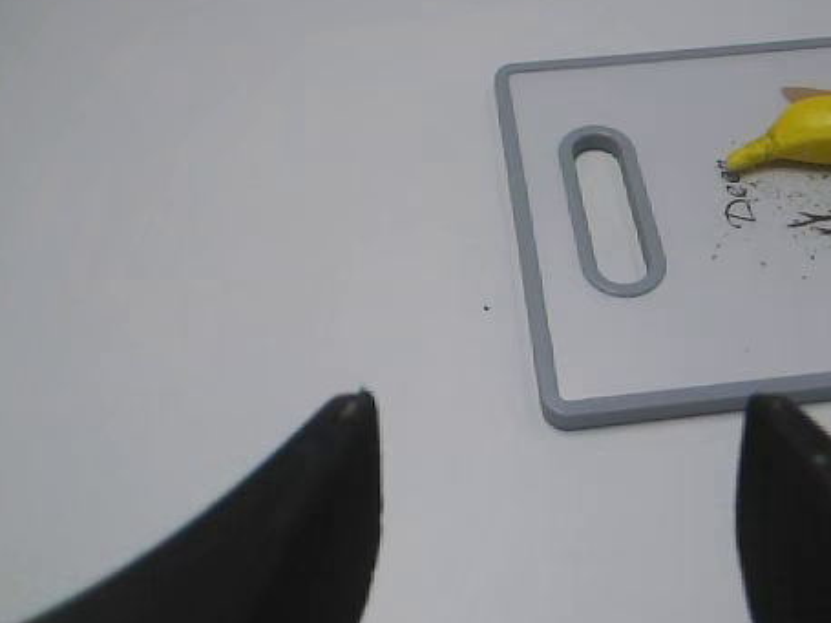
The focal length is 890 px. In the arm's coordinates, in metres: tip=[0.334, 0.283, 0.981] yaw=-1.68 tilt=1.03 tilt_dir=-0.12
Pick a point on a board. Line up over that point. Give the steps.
Board: pixel (557, 359)
Spot straight below the gripper: below the image
Offset right in the image: about 0.007 m
Offset up in the image: about 0.146 m
Image right, in the arm's axes = (cos(yaw), sin(yaw)) = (cos(-1.68), sin(-1.68)) = (-0.109, -0.994)
Image up, in the arm's axes = (-sin(yaw), cos(yaw)) = (0.994, -0.109)
Move = offset right * image right + offset up * image up = 0.007 * (-0.109, -0.994) + 0.146 * (0.994, -0.109) = (0.144, -0.023) m
Goal = tip + move = (0.334, 0.283) + (0.144, -0.023) = (0.478, 0.260) m
Length of the move = sqrt(0.144^2 + (-0.023)^2) = 0.146 m
Lined up already (within 0.02 m)? 0.146 >= 0.02, so no
